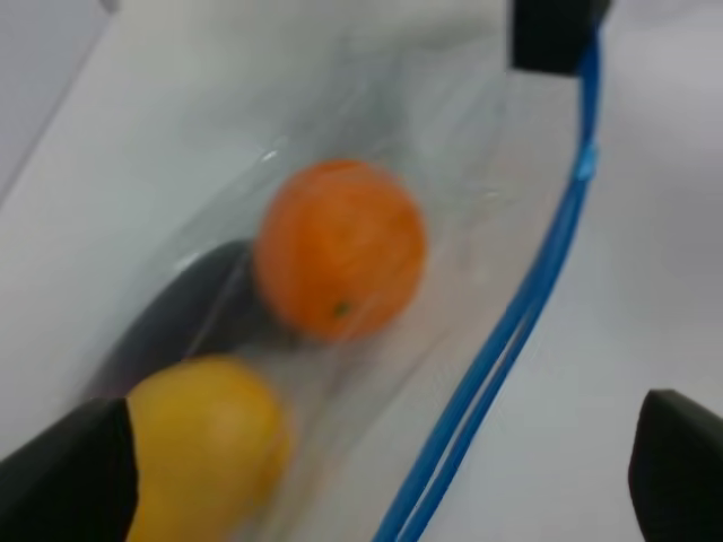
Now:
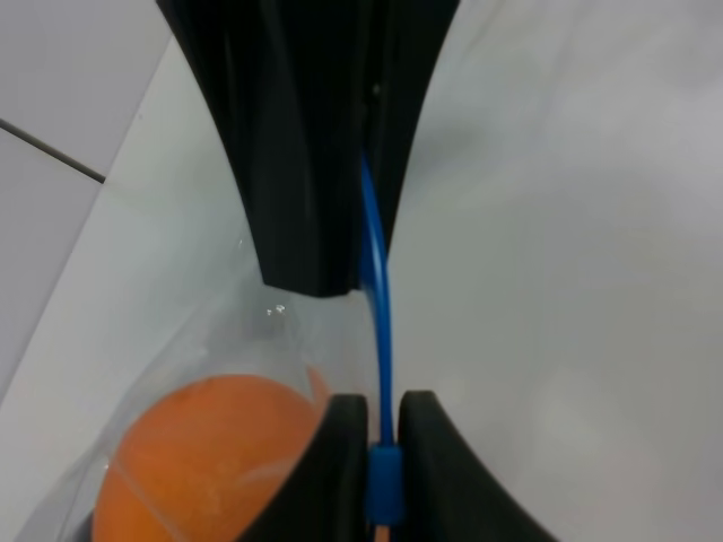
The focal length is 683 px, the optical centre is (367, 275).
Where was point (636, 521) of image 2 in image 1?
[626, 272]
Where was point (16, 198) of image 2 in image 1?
out of view
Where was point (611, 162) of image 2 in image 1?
[618, 44]
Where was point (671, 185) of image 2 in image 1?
[660, 66]
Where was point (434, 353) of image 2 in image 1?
[472, 168]
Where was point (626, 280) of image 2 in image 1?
[625, 126]
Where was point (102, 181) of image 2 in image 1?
out of view
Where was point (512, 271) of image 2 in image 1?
[538, 114]
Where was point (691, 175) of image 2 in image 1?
[675, 61]
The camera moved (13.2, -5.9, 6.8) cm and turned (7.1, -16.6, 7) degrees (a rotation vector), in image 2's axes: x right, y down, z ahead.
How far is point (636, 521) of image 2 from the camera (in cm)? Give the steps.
Match in image 1: (626, 272)
Lens distortion: small
With the camera's turn undone = (626, 272) rotated by (-7.1, 16.6, -7) degrees = (893, 313)
Shift in x = 893 - 636 = 257 px
Pixels from centre = 893 - 367 = 526 px
Depth = (focal length · move right - pixels from centre · move ahead) / shift = (683 · 13.2 - 526 · 6.8) / 257 = (9015.6 - 3576.8) / 257 = 5438.8 / 257 = 21.2 cm
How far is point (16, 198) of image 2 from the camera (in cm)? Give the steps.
Match in image 1: out of view, so can't triangulate
Estimated depth ≈ 43.8 cm
